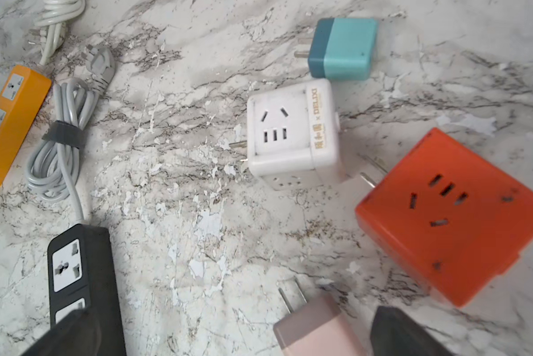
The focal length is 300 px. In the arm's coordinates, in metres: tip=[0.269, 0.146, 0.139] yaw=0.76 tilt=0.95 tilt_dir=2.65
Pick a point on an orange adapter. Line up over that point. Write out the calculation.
Orange adapter: at (451, 217)
Going straight down, the gripper lands at: (299, 315)
Offset right in the picture ≈ 0.083 m
Offset up in the picture ≈ 0.041 m
Picture right, in the arm's axes = (cos(yaw), sin(yaw)) = (cos(0.76), sin(0.76)) = (0.725, 0.689)
Picture up, in the arm's axes = (-sin(yaw), cos(yaw)) = (-0.689, 0.725)
Move = offset right × picture right + offset up × picture up = 0.083 × (0.725, 0.689) + 0.041 × (-0.689, 0.725) = (0.032, 0.087) m
Goal = tip + move = (0.269, 0.146) + (0.032, 0.087) = (0.301, 0.233) m
Distance to move = √(0.032² + 0.087²) = 0.093 m
Lined up to begin with (within 0.02 m)? 0.093 ≥ 0.02, so no
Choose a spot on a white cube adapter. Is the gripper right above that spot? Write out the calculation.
White cube adapter: at (293, 120)
Going straight down, the gripper lands at: (299, 315)
Offset right in the picture ≈ 0.014 m
Offset up in the picture ≈ 0.106 m
Picture right, in the arm's axes = (cos(yaw), sin(yaw)) = (cos(0.76), sin(0.76)) = (0.725, 0.689)
Picture up, in the arm's axes = (-sin(yaw), cos(yaw)) = (-0.689, 0.725)
Move = offset right × picture right + offset up × picture up = 0.014 × (0.725, 0.689) + 0.106 × (-0.689, 0.725) = (-0.063, 0.086) m
Goal = tip + move = (0.269, 0.146) + (-0.063, 0.086) = (0.206, 0.232) m
Distance to move = √((-0.063)² + 0.086²) = 0.107 m
Lined up (within 0.02 m)? 0.107 ≥ 0.02, so no
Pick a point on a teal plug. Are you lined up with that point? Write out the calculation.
Teal plug: at (338, 57)
Going straight down, the gripper lands at: (299, 315)
Offset right in the picture ≈ 0.047 m
Offset up in the picture ≈ 0.166 m
Picture right, in the arm's axes = (cos(yaw), sin(yaw)) = (cos(0.76), sin(0.76)) = (0.725, 0.689)
Picture up, in the arm's axes = (-sin(yaw), cos(yaw)) = (-0.689, 0.725)
Move = offset right × picture right + offset up × picture up = 0.047 × (0.725, 0.689) + 0.166 × (-0.689, 0.725) = (-0.080, 0.153) m
Goal = tip + move = (0.269, 0.146) + (-0.080, 0.153) = (0.189, 0.299) m
Distance to move = √((-0.080)² + 0.153²) = 0.173 m
Lined up (within 0.02 m)? 0.173 ≥ 0.02, so no
